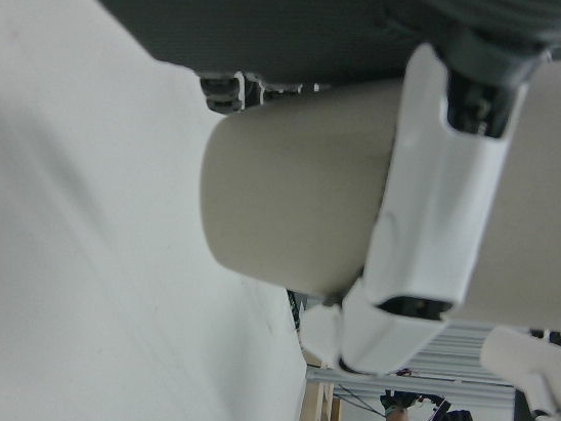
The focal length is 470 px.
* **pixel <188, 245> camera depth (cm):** 49.2
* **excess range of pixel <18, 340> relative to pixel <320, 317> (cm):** 15.1
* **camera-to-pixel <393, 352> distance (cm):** 10.1
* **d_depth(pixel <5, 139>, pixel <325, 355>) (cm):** 12.9
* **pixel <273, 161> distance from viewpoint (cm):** 11.1
